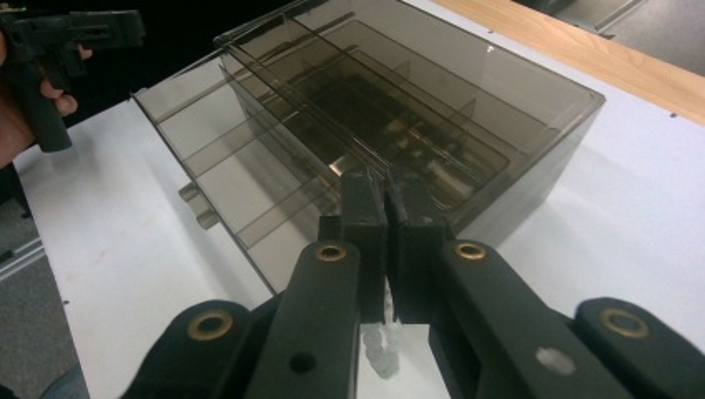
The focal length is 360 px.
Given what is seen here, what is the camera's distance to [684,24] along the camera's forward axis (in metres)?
1.553

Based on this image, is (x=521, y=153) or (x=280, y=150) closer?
(x=521, y=153)

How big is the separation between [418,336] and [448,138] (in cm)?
15.9

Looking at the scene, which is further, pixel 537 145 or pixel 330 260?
pixel 537 145

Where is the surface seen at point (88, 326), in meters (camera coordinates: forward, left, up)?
(0.259, 0.190, -0.092)

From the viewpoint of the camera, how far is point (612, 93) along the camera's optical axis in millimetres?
347

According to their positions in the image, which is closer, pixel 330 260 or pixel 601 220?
pixel 330 260

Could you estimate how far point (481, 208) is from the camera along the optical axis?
0.168 metres

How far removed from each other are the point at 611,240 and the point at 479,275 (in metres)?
0.258

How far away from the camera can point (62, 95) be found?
1.050 feet

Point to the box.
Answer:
(399, 100)

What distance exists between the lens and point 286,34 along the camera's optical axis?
11.89 inches

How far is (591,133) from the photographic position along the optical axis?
322mm

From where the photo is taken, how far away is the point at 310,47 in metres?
0.320

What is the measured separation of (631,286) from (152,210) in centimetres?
37.4

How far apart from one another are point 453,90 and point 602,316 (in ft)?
0.863

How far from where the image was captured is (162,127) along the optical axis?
0.278 meters

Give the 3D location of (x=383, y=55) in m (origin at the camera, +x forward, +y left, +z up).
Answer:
(0.338, -0.029, 0.134)
